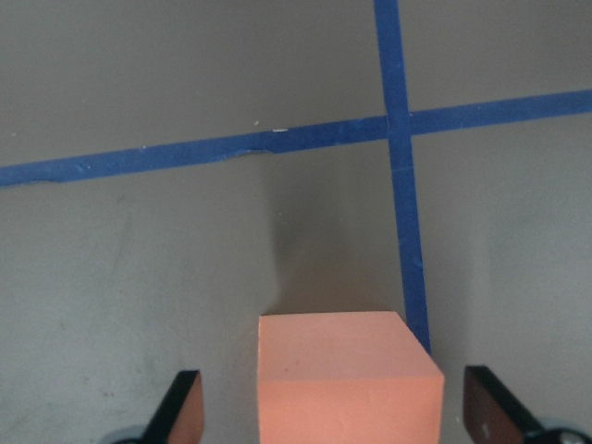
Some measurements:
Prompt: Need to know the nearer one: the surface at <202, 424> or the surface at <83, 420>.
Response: the surface at <202, 424>

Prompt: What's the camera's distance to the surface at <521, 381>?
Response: 20.1 cm

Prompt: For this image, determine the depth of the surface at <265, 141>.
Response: 17.8 cm

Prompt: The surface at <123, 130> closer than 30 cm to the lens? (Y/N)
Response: Y

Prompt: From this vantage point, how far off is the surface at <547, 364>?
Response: 20.0 cm

